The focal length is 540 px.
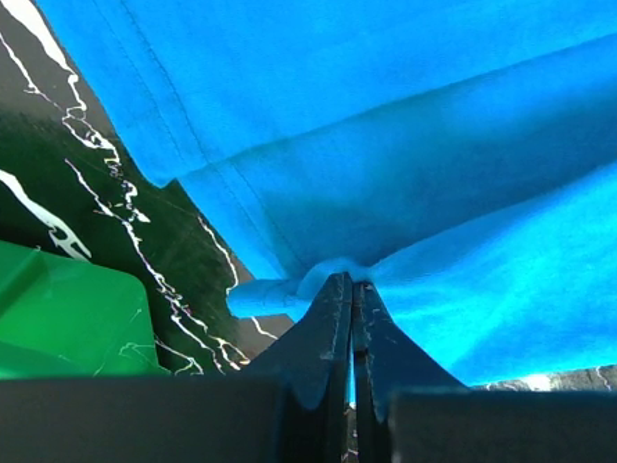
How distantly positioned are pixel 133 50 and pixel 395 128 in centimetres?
7.4

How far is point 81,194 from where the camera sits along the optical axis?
20.2 centimetres

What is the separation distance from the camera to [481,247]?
5.71 inches

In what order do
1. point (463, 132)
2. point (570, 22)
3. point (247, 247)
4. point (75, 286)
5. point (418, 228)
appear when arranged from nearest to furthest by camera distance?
point (570, 22)
point (463, 132)
point (418, 228)
point (247, 247)
point (75, 286)

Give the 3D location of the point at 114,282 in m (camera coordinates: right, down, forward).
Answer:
(-0.074, 0.019, 0.216)

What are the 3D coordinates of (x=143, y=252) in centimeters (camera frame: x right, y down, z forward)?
(-6.2, 0.8, 21.3)

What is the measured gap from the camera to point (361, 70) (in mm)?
136

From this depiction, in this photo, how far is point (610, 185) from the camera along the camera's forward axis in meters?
0.131

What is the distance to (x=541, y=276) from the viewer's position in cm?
14.9

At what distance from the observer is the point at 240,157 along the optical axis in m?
0.162

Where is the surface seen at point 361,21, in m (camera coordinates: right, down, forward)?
(0.013, -0.051, 0.129)

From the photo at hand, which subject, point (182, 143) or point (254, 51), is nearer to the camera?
point (254, 51)

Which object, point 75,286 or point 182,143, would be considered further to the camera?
point 75,286

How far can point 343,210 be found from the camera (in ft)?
0.535

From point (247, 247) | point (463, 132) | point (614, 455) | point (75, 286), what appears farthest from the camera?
point (75, 286)

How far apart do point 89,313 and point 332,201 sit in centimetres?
10.0

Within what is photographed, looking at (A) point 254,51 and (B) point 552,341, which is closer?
(A) point 254,51

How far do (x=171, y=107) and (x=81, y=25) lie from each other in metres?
0.031

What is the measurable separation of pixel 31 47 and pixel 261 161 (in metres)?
0.076

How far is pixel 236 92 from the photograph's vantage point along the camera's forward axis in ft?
0.486

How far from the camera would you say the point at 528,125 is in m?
0.133

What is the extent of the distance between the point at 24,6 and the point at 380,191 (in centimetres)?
11.3
